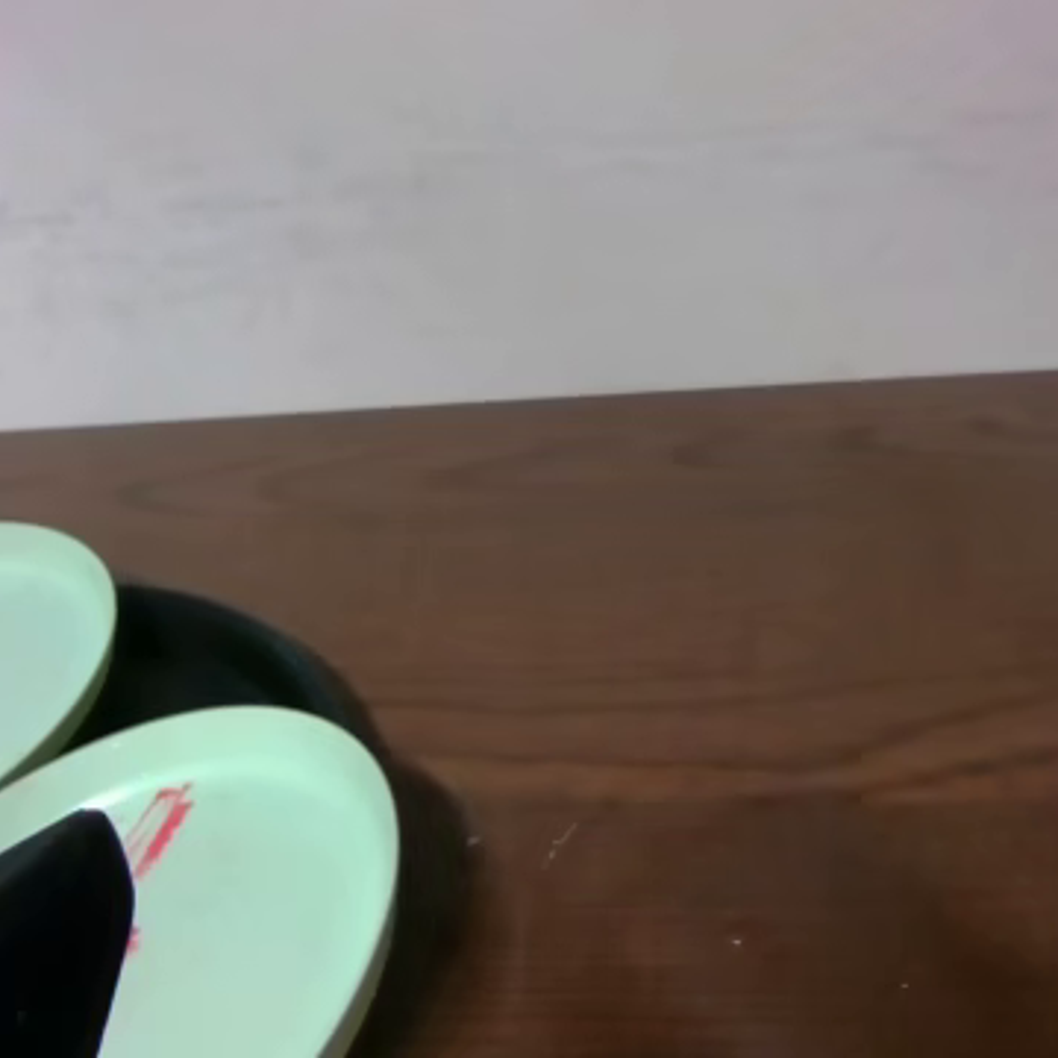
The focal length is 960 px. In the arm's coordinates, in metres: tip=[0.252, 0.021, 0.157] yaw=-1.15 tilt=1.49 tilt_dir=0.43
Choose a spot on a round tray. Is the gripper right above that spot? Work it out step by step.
Round tray: at (242, 653)
Where the gripper would land: below the picture
Error right in the picture ≈ -0.152 m
Error up in the picture ≈ 0.251 m
Picture right, in the arm's axes = (cos(yaw), sin(yaw)) = (cos(-1.15), sin(-1.15)) = (0.408, -0.913)
Picture up, in the arm's axes = (-sin(yaw), cos(yaw)) = (0.913, 0.408)
Move = error right × picture right + error up × picture up = -0.152 × (0.408, -0.913) + 0.251 × (0.913, 0.408) = (0.167, 0.241) m
Goal = tip + move = (0.252, 0.021) + (0.167, 0.241) = (0.419, 0.262) m
Distance to move = √(0.167² + 0.241²) = 0.293 m
Lined up (within 0.02 m)? 0.293 ≥ 0.02, so no
